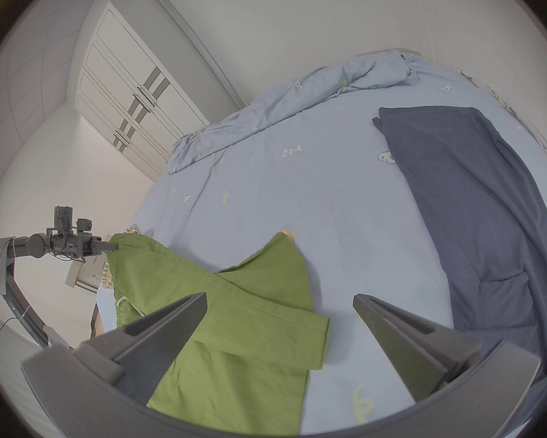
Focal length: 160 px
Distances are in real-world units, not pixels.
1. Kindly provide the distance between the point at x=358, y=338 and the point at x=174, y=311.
The point at x=358, y=338 and the point at x=174, y=311 are 17.0 cm apart.
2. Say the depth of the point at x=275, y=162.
The camera's distance to the point at x=275, y=162 comes out to 38.2 cm.
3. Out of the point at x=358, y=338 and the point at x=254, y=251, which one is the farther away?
Measured from the camera, the farther of the point at x=358, y=338 and the point at x=254, y=251 is the point at x=254, y=251.
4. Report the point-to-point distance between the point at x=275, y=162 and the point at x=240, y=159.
Going straight from the point at x=275, y=162 to the point at x=240, y=159 covers 16.1 cm.
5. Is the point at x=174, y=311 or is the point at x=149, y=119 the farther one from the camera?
Comparing the point at x=174, y=311 with the point at x=149, y=119, the object at greater depth is the point at x=149, y=119.
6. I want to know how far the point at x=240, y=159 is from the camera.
Measured from the camera, the point at x=240, y=159 is 48.8 cm away.
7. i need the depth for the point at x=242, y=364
The range from the camera to the point at x=242, y=364 is 15.9 cm.
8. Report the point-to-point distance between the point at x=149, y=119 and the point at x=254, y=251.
The vector from the point at x=149, y=119 to the point at x=254, y=251 has a length of 172.7 cm.
